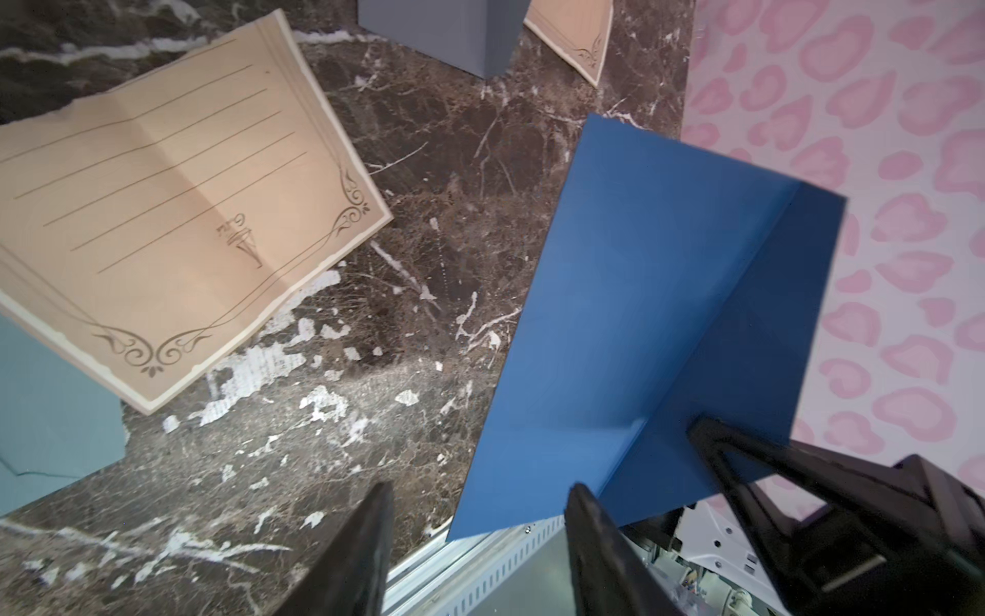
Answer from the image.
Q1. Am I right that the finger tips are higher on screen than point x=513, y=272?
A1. No

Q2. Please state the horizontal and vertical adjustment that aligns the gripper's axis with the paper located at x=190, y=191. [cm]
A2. Left by 16.2 cm and up by 5.6 cm

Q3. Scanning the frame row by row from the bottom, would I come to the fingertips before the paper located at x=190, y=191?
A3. Yes

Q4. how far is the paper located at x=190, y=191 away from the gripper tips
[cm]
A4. About 21.8 cm

